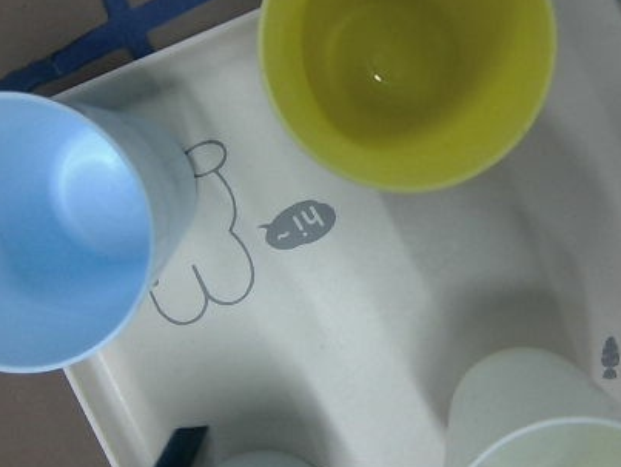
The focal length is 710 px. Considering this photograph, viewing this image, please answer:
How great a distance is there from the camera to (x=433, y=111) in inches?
9.00

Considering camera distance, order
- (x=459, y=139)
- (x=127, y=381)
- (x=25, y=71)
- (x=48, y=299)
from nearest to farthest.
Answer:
1. (x=459, y=139)
2. (x=48, y=299)
3. (x=25, y=71)
4. (x=127, y=381)

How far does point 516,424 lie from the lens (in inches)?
7.32

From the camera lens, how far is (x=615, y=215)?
244 mm

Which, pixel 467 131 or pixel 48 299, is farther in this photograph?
pixel 48 299

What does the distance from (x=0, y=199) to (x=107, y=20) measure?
6.8 cm

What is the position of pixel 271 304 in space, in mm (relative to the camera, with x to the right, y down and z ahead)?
(-14, 25, 261)

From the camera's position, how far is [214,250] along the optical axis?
0.845ft

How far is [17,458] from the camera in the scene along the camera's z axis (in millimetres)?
280

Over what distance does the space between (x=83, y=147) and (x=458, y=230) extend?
13.3 centimetres

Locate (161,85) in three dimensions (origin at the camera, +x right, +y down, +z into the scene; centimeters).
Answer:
(-5.1, -5.0, 24.5)

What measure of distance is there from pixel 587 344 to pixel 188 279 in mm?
146

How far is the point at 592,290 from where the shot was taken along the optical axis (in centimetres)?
25.1

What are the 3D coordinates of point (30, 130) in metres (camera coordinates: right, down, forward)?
(-0.088, -0.033, 0.232)

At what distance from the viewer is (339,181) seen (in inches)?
9.82

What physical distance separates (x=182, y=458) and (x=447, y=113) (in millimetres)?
130

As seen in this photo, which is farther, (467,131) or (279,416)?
(279,416)

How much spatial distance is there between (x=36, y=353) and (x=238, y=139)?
9.3 cm

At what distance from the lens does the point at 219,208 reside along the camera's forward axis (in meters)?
0.254

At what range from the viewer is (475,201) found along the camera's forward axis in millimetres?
248

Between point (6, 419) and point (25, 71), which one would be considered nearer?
point (25, 71)

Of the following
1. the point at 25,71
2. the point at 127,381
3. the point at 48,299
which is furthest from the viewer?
the point at 127,381
